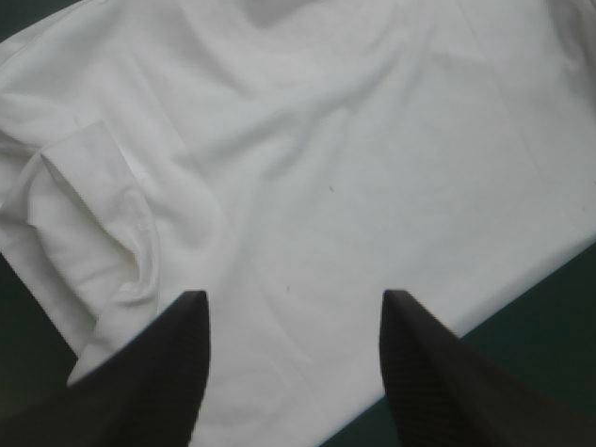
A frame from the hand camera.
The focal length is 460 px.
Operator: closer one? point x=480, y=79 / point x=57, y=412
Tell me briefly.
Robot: Point x=57, y=412, it seems.
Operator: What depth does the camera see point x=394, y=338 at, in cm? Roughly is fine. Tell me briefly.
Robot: It's 11 centimetres away.
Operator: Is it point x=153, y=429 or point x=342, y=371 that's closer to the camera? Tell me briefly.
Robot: point x=153, y=429
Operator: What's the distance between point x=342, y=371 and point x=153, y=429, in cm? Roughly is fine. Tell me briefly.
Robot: The distance is about 26 centimetres.
